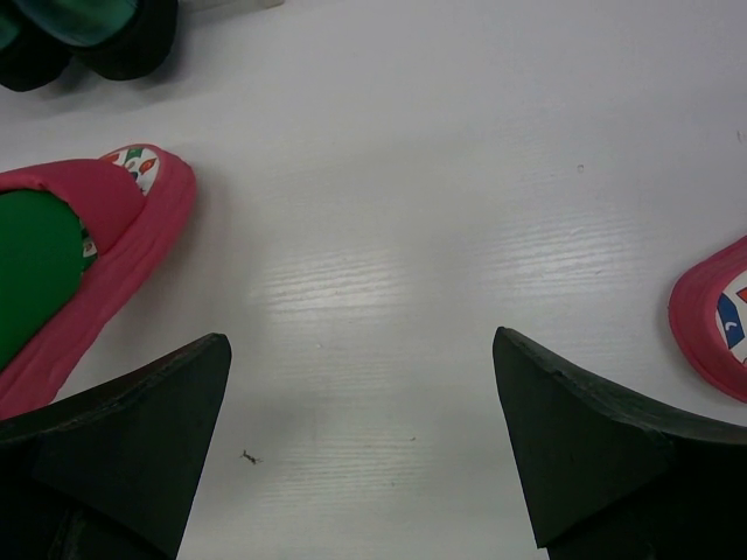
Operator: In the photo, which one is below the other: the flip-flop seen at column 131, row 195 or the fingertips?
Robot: The fingertips
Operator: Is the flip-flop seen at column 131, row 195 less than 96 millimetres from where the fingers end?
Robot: No
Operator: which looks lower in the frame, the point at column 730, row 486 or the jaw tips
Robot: The point at column 730, row 486
